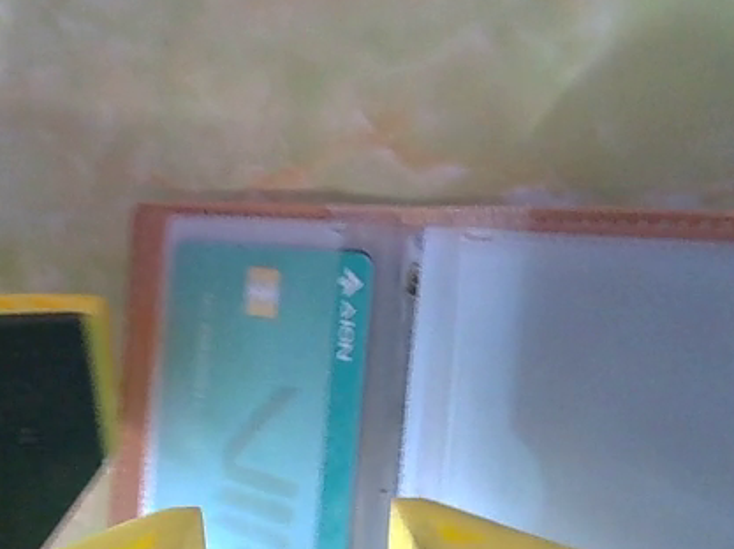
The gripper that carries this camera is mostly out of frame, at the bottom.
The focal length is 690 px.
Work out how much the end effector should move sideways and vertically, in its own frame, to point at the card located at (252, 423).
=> 0.3 inches left, then 1.0 inches down.
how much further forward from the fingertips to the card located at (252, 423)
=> 2.2 inches.
